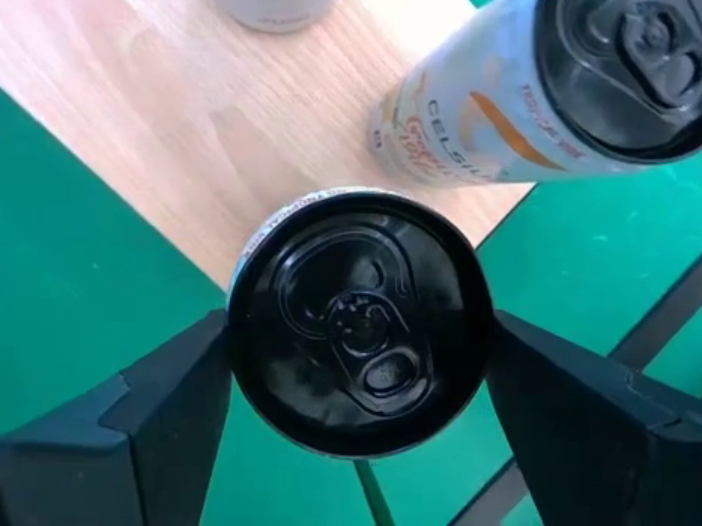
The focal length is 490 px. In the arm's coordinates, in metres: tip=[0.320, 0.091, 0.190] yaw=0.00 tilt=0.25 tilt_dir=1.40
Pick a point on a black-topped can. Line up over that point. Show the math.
Black-topped can: pixel (358, 322)
Where the gripper would land: (372, 340)
Gap right in the image ≈ -0.004 m
Gap up in the image ≈ 0.006 m
Image right, in the arm's axes = (cos(yaw), sin(yaw)) = (cos(0.00), sin(0.00)) = (1.000, 0.000)
Image up, in the arm's axes = (-sin(yaw), cos(yaw)) = (0.000, 1.000)
Move = gap right · image right + gap up · image up = -0.004 · (1.000, 0.000) + 0.006 · (0.000, 1.000) = (-0.004, 0.006) m
New position = tip + move = (0.320, 0.091) + (-0.004, 0.006) = (0.316, 0.097) m
Length of the move = √((-0.004)² + 0.006²) = 0.007 m
Lined up before the move (within 0.02 m)? 0.007 < 0.02, so yes
